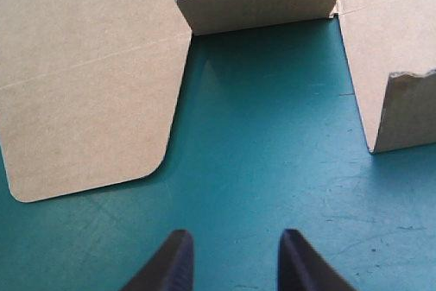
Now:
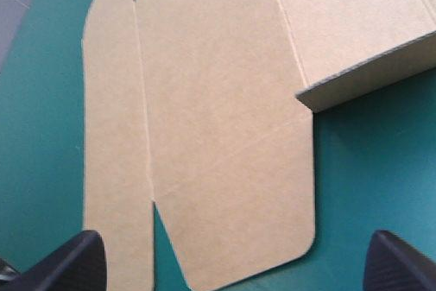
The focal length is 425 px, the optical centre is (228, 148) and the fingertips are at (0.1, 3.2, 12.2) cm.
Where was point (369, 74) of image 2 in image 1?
[257, 1]
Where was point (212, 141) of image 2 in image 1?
[75, 41]
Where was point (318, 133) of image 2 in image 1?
[193, 58]
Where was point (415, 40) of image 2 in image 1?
out of view
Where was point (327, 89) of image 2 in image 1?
[211, 4]
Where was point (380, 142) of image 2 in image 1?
[250, 80]
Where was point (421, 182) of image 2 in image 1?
[276, 125]
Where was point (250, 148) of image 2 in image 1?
[117, 57]
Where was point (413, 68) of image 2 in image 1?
[298, 11]
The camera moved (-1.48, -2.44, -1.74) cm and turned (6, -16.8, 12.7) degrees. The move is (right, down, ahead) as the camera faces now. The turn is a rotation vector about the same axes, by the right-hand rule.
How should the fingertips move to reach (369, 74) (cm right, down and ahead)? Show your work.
Same point in image 1: (257, 1)
Lens distortion: small
Corrected for the turn = (257, 1) rotated by (-6, 16.8, -12.7) degrees = (355, 26)
Parallax in y = 26 - 74 = -48 px
Pixels from centre = 26 - 148 = -122 px
Depth = (focal length * move down - pixels from centre * move ahead) / parallax = (425 * (-2.44) - (-122) * (-1.74)) / (-48) = (-1037 - 212.28) / (-48) = -1249.28 / (-48) = 26.0 cm
Right of the camera = (x - centre x) * depth / focal length = (369 - 228) * 26.0 / 425 = 8.6 cm
Down from the camera = (y - centre y) * depth / focal length = (74 - 148) * 26.0 / 425 = -4.5 cm
Offset = (right, down, depth) - fingertips = (8.6, -4.5, 26.0) - (0.1, 3.2, 12.2) = (8.5, -7.7, 13.8) cm
Between the fingers? no
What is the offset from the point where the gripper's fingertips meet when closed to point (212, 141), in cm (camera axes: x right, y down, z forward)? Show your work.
Same point in image 1: (75, 41)
Lens distortion: small
Corrected for the turn = (75, 41) rotated by (-6, 16.8, -12.7) degrees = (193, 112)
Parallax in y = 112 - 141 = -29 px
Pixels from centre = 112 - 148 = -36 px
Depth = (focal length * move down - pixels from centre * move ahead) / parallax = (425 * (-2.44) - (-36) * (-1.74)) / (-29) = (-1037 - 62.64) / (-29) = -1099.64 / (-29) = 37.9 cm
Right of the camera = (x - centre x) * depth / focal length = (212 - 228) * 37.9 / 425 = -1.4 cm
Down from the camera = (y - centre y) * depth / focal length = (141 - 148) * 37.9 / 425 = -0.6 cm
Offset = (right, down, depth) - fingertips = (-1.4, -0.6, 37.9) - (0.1, 3.2, 12.2) = (-1.5, -3.8, 25.7) cm
Between the fingers? no
